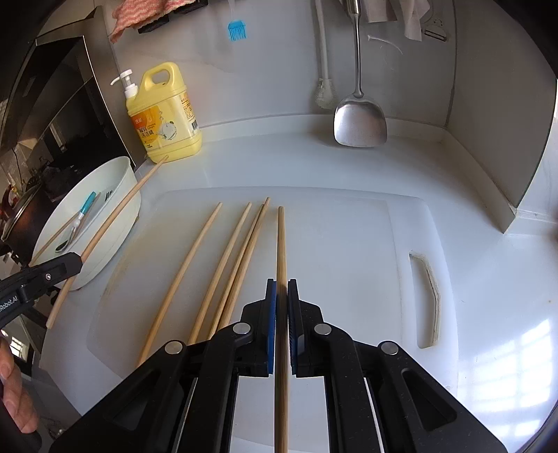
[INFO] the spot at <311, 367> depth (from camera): 6.5 centimeters.
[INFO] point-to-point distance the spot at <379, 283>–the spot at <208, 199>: 23.4 centimeters.
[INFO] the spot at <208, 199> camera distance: 28.0 centimeters.
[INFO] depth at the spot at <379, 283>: 17.2 centimeters.
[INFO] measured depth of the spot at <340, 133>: 32.4 centimeters.
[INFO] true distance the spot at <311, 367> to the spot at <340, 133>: 35.3 centimeters.
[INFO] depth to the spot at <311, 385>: 12.8 centimeters.
